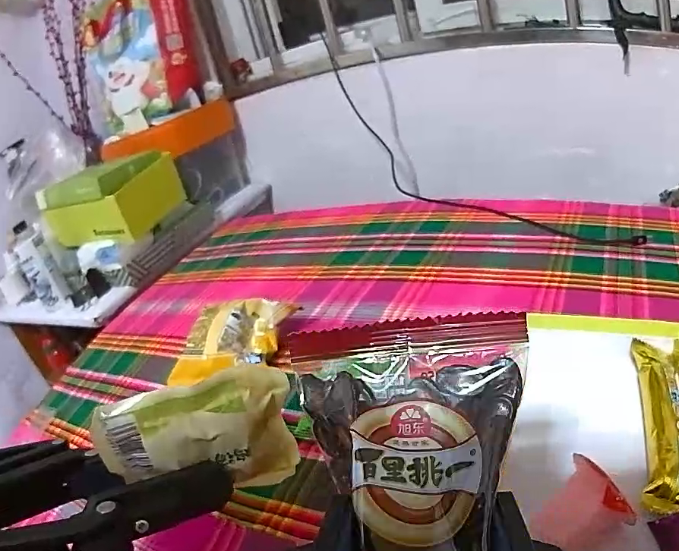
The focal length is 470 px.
Operator: In terms of depth, which comes first from the camera: the spot at [558, 385] or the spot at [223, 322]?
(1) the spot at [558, 385]
(2) the spot at [223, 322]
Robot: (1)
Operator: Tell me the distance between the camera and the spot at [209, 65].
(1) 64 centimeters
(2) 93 centimeters
(3) 136 centimeters
Robot: (2)
Operator: Estimate the distance from the camera to the spot at [108, 128].
(1) 90 centimeters
(2) 50 centimeters
(3) 27 centimeters
(4) 15 centimeters
Robot: (1)
Operator: Distance of the spot at [209, 65] relative to the spot at [98, 338]?
(1) 8 centimeters
(2) 32 centimeters
(3) 16 centimeters
(4) 65 centimeters
Robot: (4)
